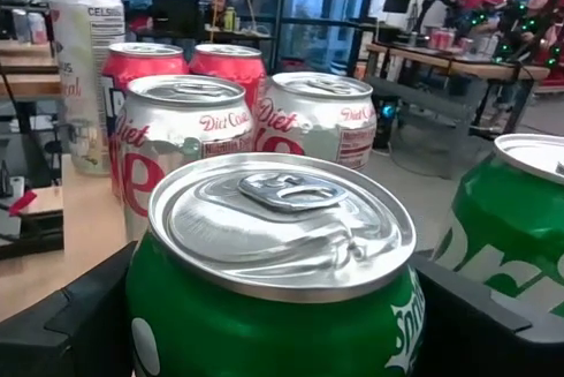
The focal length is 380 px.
If the photo were cut along a vertical line running between the red can near [136, 61] and the silver can near [314, 117], which piece would hold the red can near [136, 61], the left or right one?
left
Consider two statements: the red can near [136, 61] is to the right of the silver can near [314, 117], and the red can near [136, 61] is to the left of the silver can near [314, 117]. Which statement holds, the second claim or the first claim?
the second claim
